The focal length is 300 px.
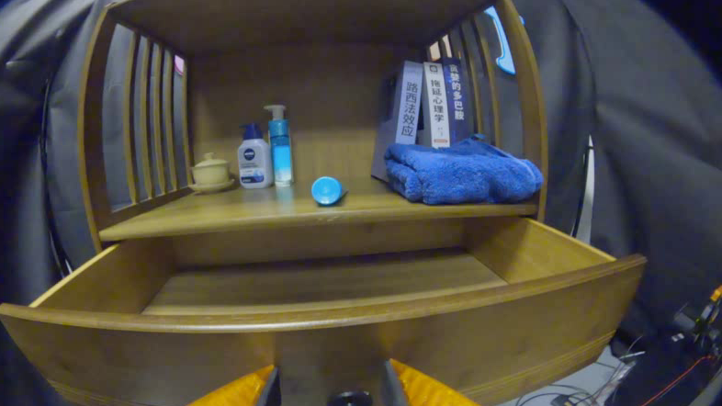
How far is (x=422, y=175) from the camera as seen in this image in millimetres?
312

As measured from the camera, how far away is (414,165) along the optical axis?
0.330 meters

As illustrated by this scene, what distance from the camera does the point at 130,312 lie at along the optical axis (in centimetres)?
25.3

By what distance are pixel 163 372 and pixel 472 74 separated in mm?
573

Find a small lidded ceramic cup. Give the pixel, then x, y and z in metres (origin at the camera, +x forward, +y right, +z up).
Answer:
(210, 173), at (0.500, -0.269, 0.072)

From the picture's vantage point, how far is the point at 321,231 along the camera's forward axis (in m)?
0.442

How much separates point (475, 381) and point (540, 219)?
0.871ft

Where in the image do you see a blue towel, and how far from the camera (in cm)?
(462, 174), 31.3 cm

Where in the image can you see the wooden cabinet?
(310, 11)

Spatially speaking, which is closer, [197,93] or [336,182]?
[336,182]

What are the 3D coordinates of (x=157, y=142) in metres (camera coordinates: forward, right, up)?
(0.416, -0.334, 0.134)

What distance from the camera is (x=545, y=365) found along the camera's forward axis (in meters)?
0.158

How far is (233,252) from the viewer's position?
1.387 feet

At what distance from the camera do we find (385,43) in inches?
23.97

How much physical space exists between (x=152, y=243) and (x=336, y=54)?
0.562 meters

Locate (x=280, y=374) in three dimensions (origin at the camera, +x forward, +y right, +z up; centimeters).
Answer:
(11.7, -3.8, -9.3)

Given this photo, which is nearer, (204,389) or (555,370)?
(204,389)

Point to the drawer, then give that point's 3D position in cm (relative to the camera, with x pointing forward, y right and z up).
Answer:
[327, 323], at (11.7, -1.4, -5.8)

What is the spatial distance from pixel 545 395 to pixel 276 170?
1.082 metres

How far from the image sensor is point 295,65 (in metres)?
0.584

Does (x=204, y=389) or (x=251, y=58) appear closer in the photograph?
(x=204, y=389)
